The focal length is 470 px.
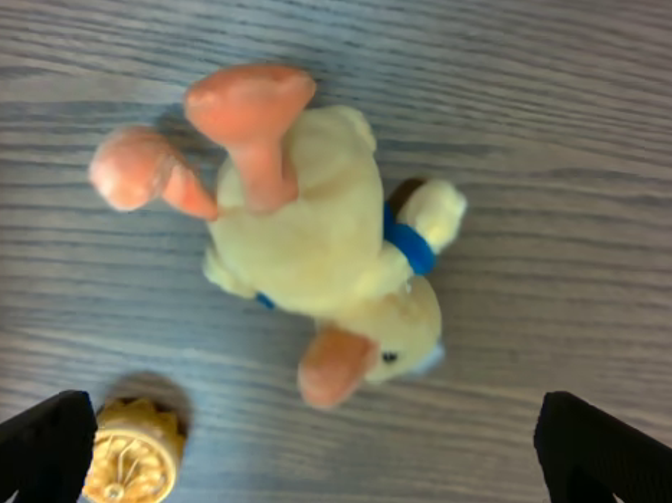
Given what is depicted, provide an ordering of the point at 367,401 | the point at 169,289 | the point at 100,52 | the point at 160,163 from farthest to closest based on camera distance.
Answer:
the point at 367,401, the point at 169,289, the point at 100,52, the point at 160,163

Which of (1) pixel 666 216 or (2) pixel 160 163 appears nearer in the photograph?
(2) pixel 160 163

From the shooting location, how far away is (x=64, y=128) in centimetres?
18.7

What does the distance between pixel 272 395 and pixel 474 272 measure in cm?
11.8

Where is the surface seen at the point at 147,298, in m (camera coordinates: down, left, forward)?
(0.022, 0.089, 0.216)

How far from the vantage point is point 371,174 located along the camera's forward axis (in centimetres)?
16.2

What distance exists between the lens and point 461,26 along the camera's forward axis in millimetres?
189

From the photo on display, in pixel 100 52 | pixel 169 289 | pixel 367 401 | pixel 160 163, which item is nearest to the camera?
pixel 160 163

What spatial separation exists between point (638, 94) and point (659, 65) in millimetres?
13

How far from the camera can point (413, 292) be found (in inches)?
7.24

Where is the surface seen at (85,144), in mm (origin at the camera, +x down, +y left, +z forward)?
(-45, 106, 190)

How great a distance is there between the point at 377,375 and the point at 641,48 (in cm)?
17.3

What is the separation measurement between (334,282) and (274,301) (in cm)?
2.4

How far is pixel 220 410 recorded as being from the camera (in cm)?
24.0

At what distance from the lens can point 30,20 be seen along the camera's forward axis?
6.81 inches

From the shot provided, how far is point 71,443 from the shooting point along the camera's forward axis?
85 mm

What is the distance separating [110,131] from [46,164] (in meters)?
0.032

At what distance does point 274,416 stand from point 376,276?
117 millimetres

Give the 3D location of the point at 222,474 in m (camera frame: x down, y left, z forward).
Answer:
(0.123, 0.063, 0.253)

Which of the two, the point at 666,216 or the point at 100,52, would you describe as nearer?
the point at 100,52

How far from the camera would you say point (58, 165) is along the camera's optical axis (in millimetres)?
192

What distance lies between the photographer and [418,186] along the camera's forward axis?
0.686 ft
